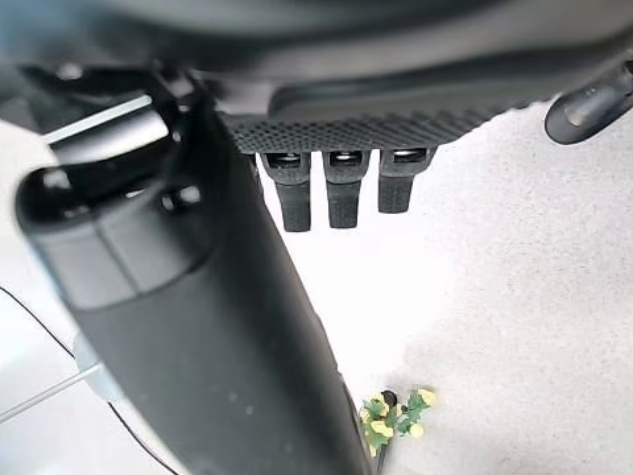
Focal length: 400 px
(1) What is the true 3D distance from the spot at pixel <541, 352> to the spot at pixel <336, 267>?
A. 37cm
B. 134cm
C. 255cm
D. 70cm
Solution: A. 37cm
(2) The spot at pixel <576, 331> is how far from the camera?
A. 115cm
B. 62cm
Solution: B. 62cm
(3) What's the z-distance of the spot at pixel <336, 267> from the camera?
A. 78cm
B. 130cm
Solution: A. 78cm
